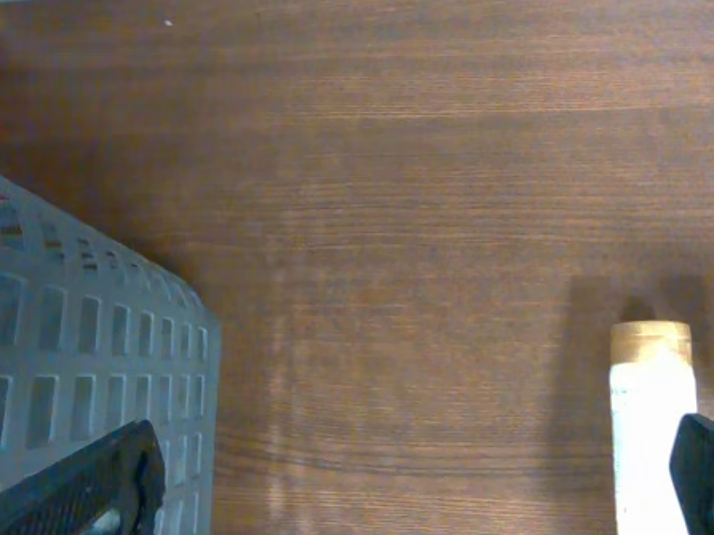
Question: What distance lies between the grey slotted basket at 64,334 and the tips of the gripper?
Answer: 19.5 cm

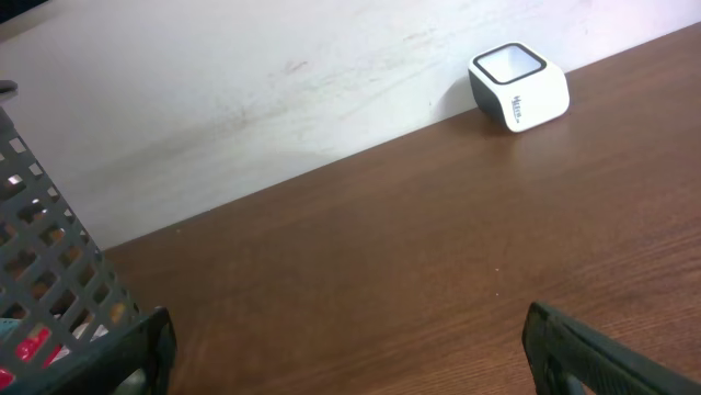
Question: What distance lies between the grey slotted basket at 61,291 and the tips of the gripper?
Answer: 31.0 cm

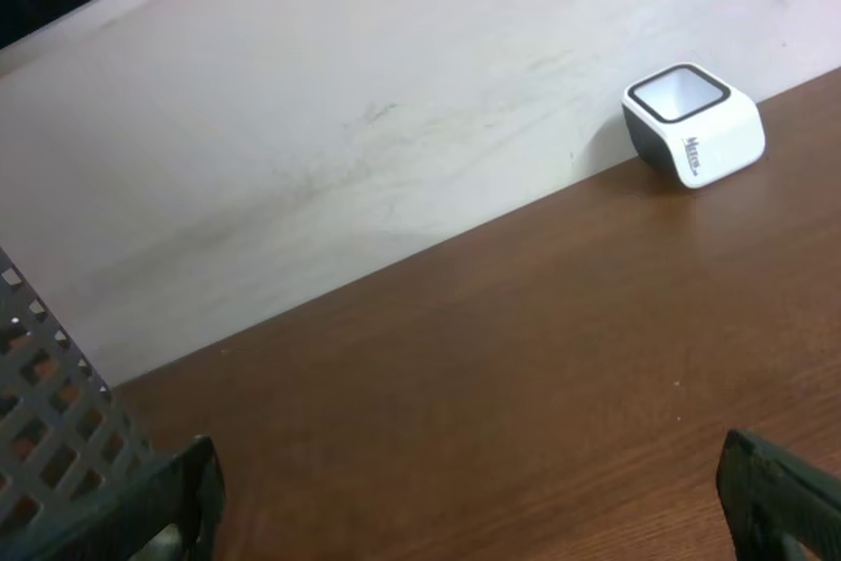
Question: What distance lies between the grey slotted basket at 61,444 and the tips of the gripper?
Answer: 31.5 cm

